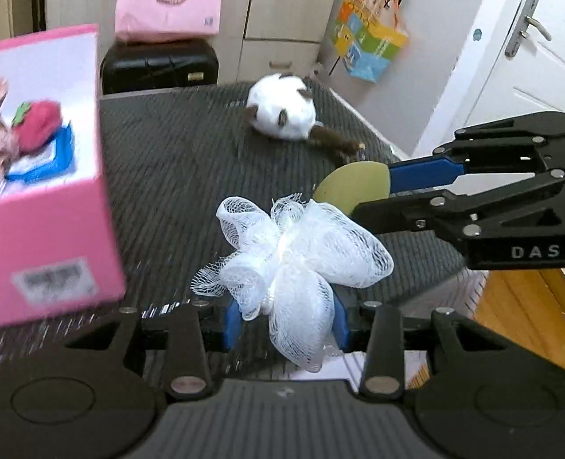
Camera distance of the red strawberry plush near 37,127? Approx. 23 cm
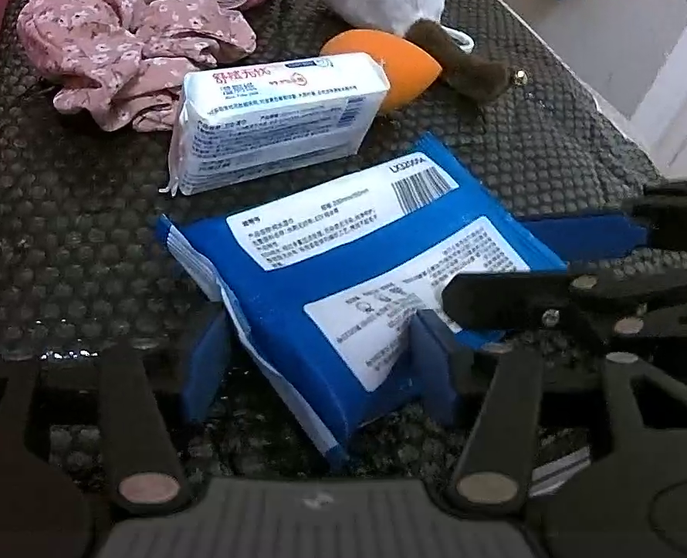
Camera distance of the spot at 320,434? Approx. 14 cm
